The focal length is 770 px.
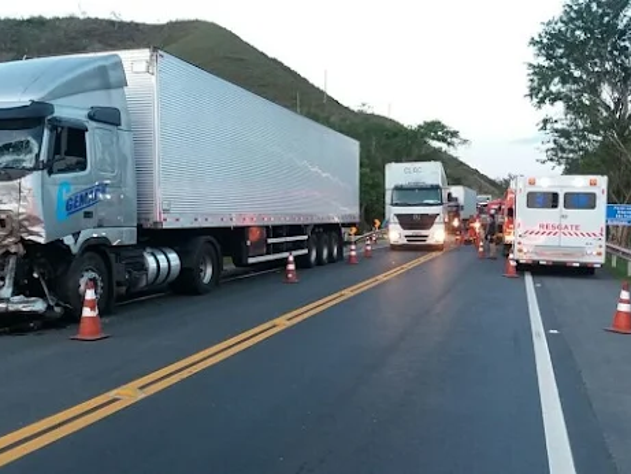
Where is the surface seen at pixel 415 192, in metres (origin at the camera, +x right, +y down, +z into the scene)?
(4.26, -1.90, 32.98)

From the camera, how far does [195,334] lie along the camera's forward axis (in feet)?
33.5

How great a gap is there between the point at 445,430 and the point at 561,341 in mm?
4934

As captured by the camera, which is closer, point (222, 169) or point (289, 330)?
point (289, 330)

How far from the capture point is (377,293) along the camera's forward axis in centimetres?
1553

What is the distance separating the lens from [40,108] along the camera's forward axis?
10503 millimetres

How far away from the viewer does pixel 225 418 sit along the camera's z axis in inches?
243

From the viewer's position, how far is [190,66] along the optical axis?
14.5 m

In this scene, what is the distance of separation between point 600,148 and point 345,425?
1578 inches

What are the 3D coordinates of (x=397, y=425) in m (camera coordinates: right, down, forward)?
(0.65, 1.49, 6.11)

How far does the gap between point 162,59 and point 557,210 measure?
12655mm

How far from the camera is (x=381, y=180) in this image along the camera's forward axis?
59.2 metres

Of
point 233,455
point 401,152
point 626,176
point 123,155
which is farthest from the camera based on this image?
point 401,152

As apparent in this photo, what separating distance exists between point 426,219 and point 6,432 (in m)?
27.7

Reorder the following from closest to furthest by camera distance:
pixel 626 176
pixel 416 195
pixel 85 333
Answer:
1. pixel 85 333
2. pixel 416 195
3. pixel 626 176

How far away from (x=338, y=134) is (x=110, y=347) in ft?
60.5

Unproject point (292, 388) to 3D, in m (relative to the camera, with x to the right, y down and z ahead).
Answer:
(-0.22, 1.43, 7.25)

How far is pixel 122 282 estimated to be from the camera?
41.3 ft

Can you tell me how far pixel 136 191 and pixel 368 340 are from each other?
17.4 feet

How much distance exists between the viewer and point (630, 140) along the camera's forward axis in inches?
1508

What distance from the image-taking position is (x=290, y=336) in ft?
33.5

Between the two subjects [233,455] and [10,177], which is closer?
[233,455]

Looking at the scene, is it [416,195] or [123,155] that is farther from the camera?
[416,195]
